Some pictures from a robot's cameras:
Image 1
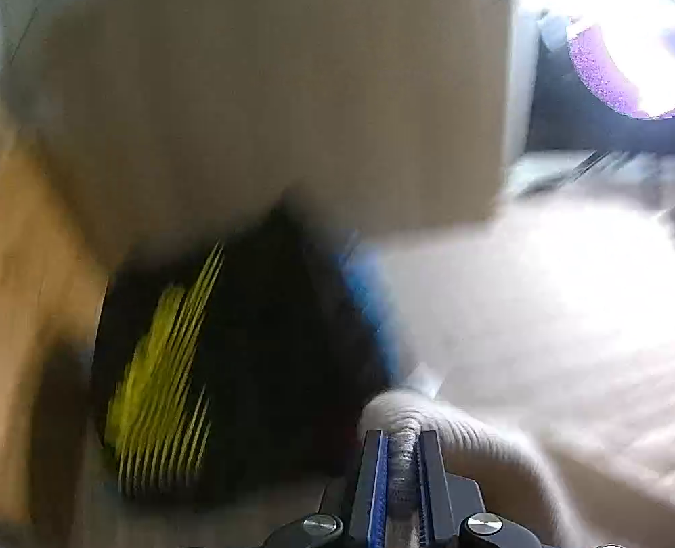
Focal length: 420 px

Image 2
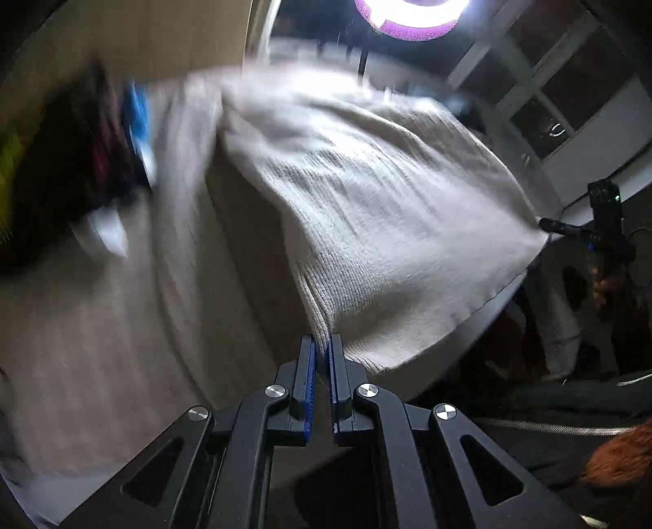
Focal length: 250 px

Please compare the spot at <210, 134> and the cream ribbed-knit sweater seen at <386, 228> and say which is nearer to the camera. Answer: The cream ribbed-knit sweater seen at <386, 228>
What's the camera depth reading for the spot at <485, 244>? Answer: 176 mm
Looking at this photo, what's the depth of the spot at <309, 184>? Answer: 171 mm
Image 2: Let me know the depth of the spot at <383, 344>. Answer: 129 mm
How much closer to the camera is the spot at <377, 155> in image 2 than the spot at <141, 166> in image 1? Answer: 251 mm
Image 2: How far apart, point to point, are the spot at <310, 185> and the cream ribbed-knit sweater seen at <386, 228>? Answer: 61 mm
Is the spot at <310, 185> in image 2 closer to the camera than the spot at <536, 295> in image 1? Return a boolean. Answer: True
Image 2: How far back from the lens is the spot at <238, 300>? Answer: 222 mm
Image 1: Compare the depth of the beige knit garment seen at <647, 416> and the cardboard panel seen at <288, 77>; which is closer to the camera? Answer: The beige knit garment
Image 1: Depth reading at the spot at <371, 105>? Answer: 447 mm
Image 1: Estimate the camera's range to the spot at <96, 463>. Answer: 349 mm
